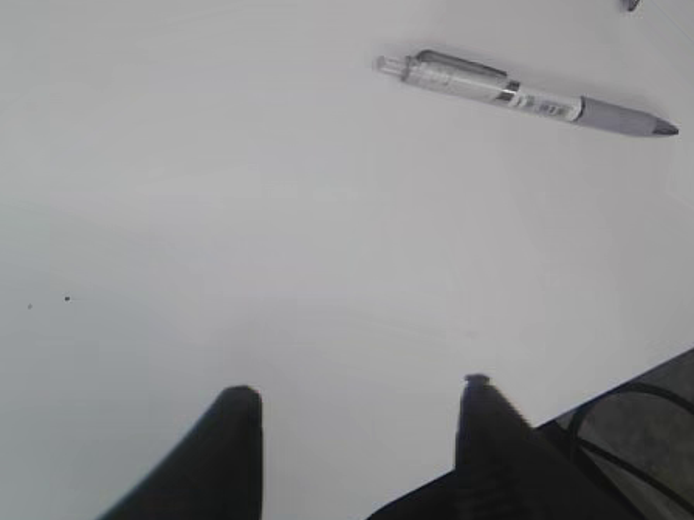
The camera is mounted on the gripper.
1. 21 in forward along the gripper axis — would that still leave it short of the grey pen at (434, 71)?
no
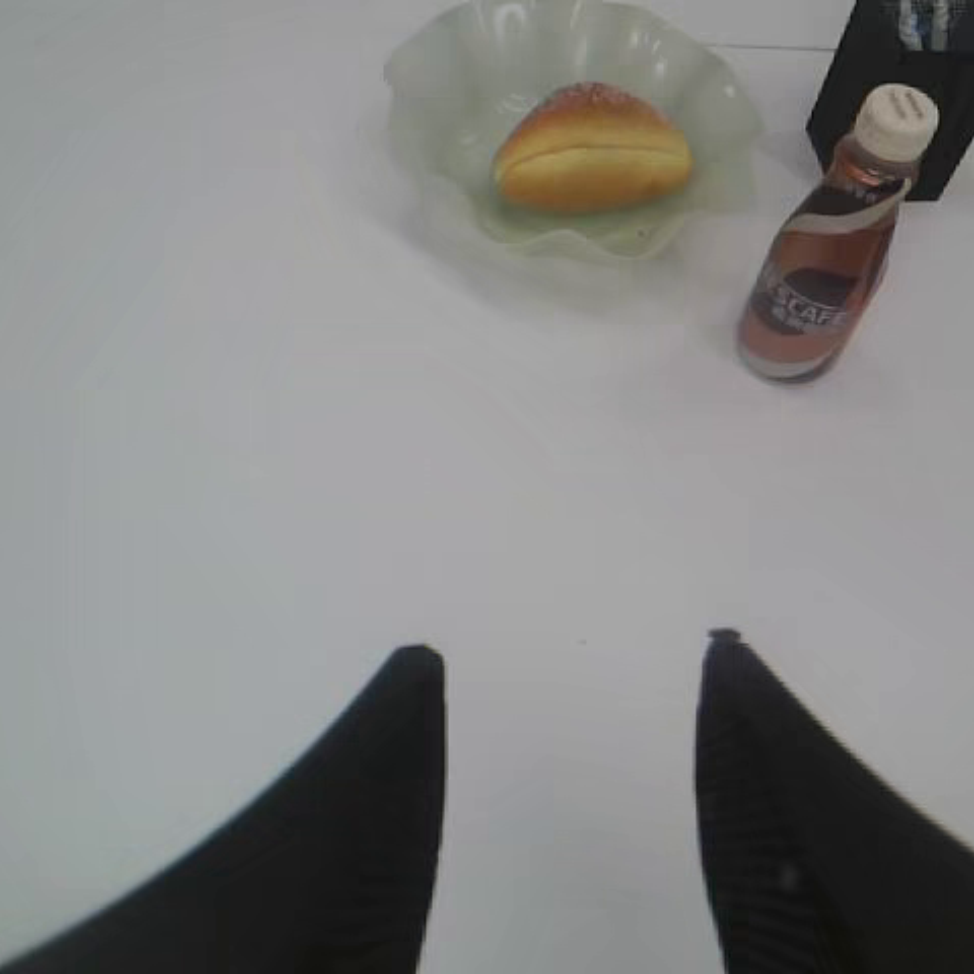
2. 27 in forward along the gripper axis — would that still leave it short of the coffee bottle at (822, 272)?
no
